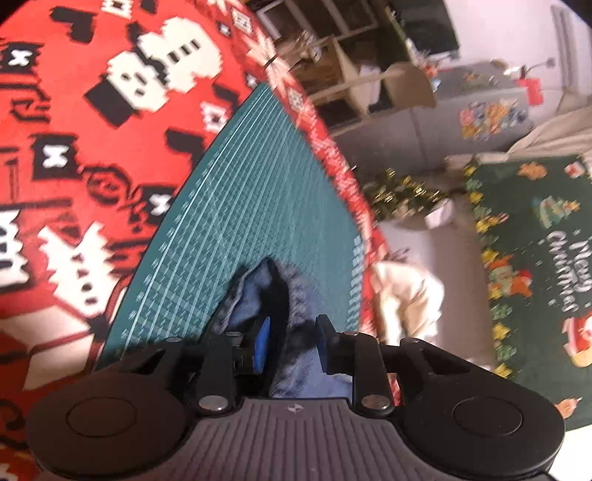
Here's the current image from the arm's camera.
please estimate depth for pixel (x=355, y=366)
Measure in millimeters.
79 mm
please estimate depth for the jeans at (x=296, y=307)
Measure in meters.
0.158 m
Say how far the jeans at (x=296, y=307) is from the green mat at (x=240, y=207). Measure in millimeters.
84 mm
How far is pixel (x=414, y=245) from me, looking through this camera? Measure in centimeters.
151.7 cm
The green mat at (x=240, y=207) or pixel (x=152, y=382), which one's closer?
Pixel (x=152, y=382)
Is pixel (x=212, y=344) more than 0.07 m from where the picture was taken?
Yes
